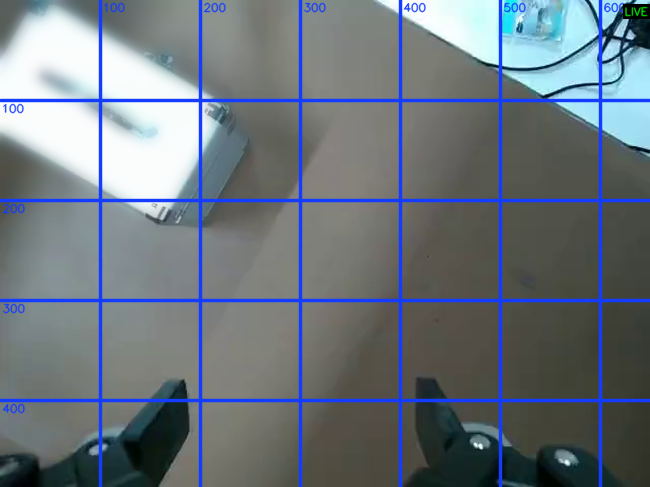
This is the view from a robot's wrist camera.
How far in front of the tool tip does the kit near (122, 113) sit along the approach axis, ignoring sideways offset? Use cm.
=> 29.7 centimetres
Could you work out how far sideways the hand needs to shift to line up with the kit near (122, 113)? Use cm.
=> left 21.8 centimetres
